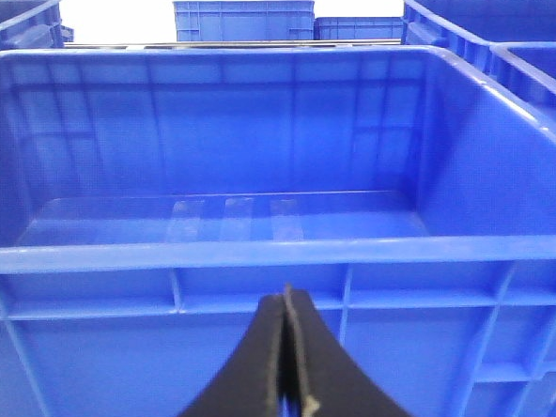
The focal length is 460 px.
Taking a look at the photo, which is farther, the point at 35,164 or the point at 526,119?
the point at 35,164

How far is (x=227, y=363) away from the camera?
3.25 inches

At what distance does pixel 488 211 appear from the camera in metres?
0.322

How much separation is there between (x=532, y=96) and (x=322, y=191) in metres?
0.215

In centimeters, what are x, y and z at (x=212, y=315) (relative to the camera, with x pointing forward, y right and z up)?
(18.5, -2.6, -4.3)

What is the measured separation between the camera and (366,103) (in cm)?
44.4

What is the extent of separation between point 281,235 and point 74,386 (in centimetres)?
25.2

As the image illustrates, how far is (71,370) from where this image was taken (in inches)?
7.88

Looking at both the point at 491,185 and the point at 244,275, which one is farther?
the point at 491,185

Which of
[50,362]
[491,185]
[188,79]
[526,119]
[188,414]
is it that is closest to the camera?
[188,414]

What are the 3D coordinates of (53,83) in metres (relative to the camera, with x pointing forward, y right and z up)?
(0.424, -0.205, 0.114)

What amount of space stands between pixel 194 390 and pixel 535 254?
0.498 ft

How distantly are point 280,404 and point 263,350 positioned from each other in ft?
0.034

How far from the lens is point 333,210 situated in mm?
467

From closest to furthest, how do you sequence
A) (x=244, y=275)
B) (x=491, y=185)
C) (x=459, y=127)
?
(x=244, y=275), (x=491, y=185), (x=459, y=127)

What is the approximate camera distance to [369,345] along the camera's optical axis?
196 millimetres

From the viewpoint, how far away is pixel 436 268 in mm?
176

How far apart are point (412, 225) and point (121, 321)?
0.325m

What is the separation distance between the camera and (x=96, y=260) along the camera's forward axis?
0.167 meters

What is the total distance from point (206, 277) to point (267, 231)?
0.265 m

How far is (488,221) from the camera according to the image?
1.058 ft

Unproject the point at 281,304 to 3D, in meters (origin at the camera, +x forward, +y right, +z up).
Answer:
(0.106, 0.001, -0.022)

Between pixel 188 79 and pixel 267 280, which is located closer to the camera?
pixel 267 280
